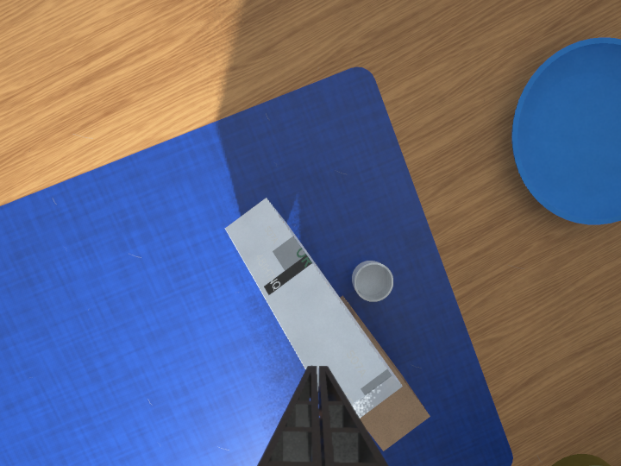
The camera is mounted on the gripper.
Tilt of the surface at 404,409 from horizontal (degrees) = 0
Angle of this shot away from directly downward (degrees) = 7
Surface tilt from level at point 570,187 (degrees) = 0
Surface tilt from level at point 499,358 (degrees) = 0
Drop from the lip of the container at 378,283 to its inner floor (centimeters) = 1.5
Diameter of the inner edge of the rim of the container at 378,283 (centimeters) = 3.2
